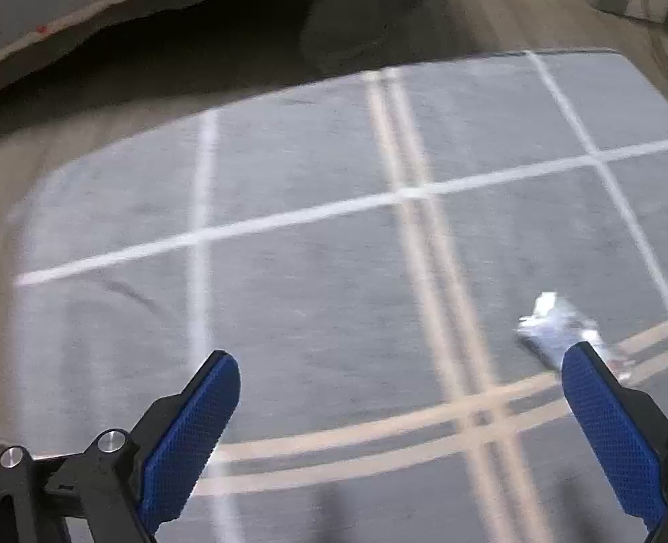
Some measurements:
Pixel (70,56) appears at a camera distance of 0.810 metres.
Looking through the camera, pixel (260,66) is about 0.663 metres away.
The estimated depth of pixel (585,512) from the camera is 0.137 metres.
Seen from the camera, pixel (627,288) lies at a depth of 0.180 metres.
